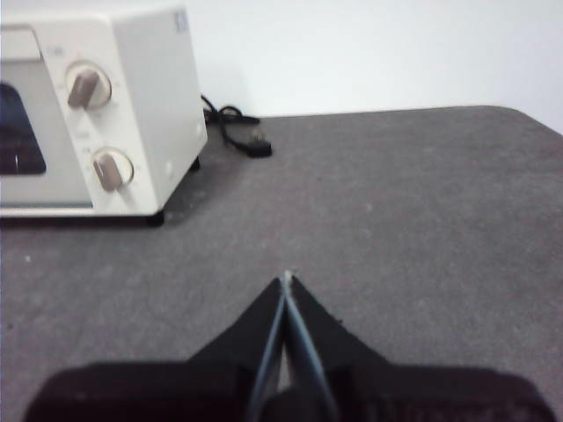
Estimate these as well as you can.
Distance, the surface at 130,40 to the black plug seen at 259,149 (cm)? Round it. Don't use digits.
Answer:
twenty-seven centimetres
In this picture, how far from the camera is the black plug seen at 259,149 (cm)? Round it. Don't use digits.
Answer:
fifty-eight centimetres
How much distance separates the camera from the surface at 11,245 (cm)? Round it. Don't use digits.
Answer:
forty centimetres
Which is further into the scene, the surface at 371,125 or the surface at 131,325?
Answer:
the surface at 371,125
